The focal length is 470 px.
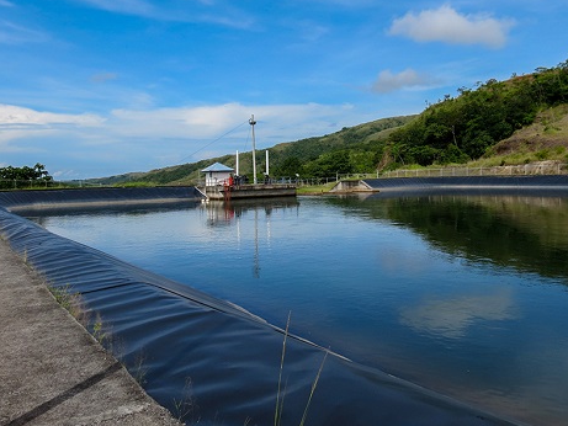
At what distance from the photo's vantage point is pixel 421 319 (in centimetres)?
580

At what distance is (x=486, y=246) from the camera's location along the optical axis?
10.8 metres

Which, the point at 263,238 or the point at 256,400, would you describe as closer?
the point at 256,400

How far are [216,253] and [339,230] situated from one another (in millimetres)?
4718

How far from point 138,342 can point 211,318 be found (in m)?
0.75

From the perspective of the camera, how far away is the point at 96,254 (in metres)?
8.57

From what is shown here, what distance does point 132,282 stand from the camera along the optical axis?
18.8 ft

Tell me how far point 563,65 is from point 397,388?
231 feet

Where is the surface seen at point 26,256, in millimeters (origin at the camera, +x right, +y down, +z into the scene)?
(-3803, 646, 7013)

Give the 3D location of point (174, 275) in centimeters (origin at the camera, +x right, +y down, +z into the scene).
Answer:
(-213, 121, 915)

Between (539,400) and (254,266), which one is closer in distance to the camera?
(539,400)

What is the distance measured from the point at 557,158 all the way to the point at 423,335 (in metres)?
38.8

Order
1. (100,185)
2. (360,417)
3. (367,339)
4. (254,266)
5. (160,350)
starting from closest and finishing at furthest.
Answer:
(360,417) < (160,350) < (367,339) < (254,266) < (100,185)

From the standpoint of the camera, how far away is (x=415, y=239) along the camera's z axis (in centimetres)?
1239

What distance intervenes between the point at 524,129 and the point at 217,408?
183 ft

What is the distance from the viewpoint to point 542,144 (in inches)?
1693

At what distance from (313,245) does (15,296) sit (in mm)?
8264

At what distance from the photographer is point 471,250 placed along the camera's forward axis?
1040cm

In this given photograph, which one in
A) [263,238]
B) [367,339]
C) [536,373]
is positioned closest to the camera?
[536,373]

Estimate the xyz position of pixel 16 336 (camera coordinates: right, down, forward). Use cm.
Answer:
(-192, 89, 342)

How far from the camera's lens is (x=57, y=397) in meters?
2.48

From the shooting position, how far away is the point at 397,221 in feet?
55.9

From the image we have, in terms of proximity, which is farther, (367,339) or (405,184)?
(405,184)
